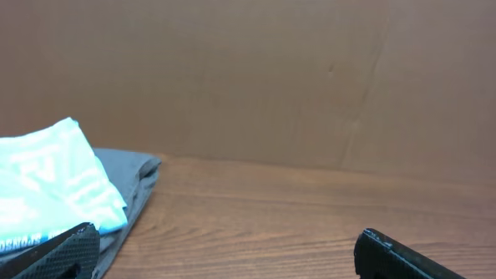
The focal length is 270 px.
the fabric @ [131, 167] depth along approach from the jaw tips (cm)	27.1
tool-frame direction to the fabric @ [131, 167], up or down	down
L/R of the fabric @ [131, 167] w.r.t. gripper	left
